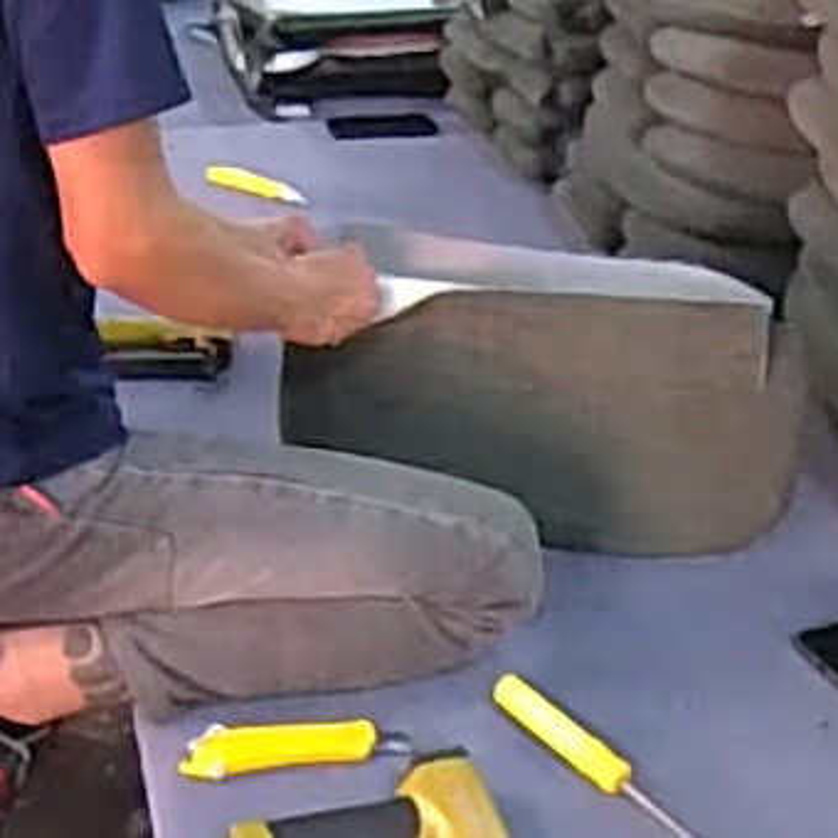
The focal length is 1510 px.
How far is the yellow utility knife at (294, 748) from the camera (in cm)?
104.6
